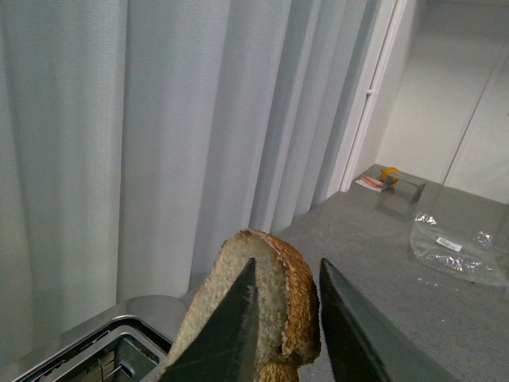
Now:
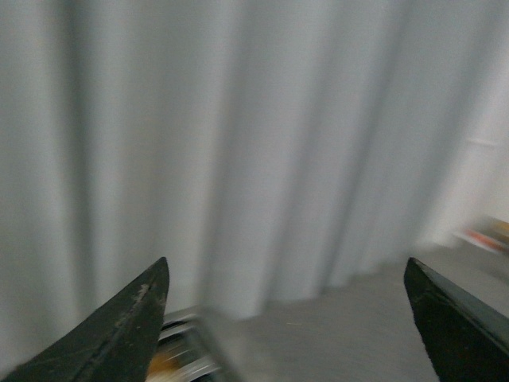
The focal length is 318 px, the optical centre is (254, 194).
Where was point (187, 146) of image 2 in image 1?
[93, 87]
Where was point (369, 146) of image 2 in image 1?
[294, 99]
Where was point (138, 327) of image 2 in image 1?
on the gripper
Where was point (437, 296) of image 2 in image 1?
on the gripper
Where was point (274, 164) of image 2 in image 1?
[206, 115]
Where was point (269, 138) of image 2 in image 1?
[197, 83]
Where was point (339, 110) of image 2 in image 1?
[269, 54]
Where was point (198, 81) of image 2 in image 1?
out of view
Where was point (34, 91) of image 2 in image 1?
out of view
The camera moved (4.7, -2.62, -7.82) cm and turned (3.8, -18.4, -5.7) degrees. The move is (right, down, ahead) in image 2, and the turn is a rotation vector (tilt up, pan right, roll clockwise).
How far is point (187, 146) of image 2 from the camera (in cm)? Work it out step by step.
In image 1: (93, 87)
Lens distortion: small
Corrected for the turn = (93, 87) rotated by (-3.8, 18.4, 5.7) degrees = (217, 110)
Parallax in y = 110 − 146 = -36 px
Pixels from centre = 110 − 194 = -84 px
Depth = (focal length × move down − pixels from centre × move ahead) / parallax = (318 × (-2.62) − (-84) × (-7.82)) / (-36) = (-833.16 − 656.88) / (-36) = -1490.04 / (-36) = 41.4 cm
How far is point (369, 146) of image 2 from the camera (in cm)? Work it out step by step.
In image 1: (294, 99)
Lens distortion: small
Corrected for the turn = (294, 99) rotated by (-3.8, 18.4, 5.7) degrees = (414, 123)
Parallax in x = 414 − 369 = 45 px
Pixels from centre = 414 − 254 = 160 px
Depth = (focal length × move right − pixels from centre × move ahead) / parallax = (318 × 4.7 − 160 × (-7.82)) / 45 = (1494.6 − (-1251.2)) / 45 = 2745.8 / 45 = 61.0 cm
